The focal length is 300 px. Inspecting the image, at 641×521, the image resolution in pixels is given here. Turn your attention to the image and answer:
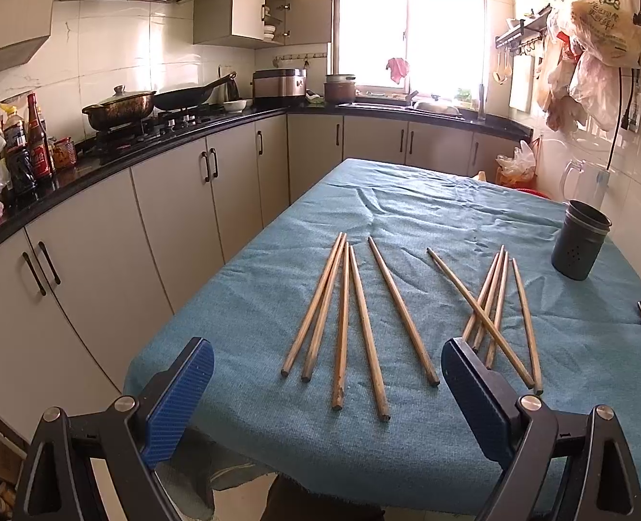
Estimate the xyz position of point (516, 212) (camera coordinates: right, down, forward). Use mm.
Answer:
(406, -100, 513)

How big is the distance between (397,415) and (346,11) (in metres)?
2.474

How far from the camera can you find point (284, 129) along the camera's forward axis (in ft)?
5.438

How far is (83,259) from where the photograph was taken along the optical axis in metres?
0.641

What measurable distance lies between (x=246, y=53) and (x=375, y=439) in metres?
2.487

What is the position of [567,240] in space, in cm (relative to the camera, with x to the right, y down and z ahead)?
(36.2, -2.9, 32.4)

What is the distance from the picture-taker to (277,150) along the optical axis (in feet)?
5.399

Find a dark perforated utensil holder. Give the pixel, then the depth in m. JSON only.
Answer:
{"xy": [579, 247], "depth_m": 0.304}

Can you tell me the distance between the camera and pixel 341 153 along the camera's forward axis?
1.671 m

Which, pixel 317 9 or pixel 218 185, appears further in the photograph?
pixel 317 9

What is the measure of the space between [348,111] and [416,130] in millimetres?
394

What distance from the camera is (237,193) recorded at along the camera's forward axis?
1368 mm

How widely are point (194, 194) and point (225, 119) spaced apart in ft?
1.424

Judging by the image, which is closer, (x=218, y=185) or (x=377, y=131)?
(x=218, y=185)

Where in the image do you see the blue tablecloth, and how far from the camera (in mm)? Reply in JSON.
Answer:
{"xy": [427, 197], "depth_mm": 546}

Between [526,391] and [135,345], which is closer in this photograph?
[526,391]

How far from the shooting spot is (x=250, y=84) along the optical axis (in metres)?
1.970

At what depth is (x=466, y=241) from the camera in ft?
1.347

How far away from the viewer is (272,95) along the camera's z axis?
1.575 meters
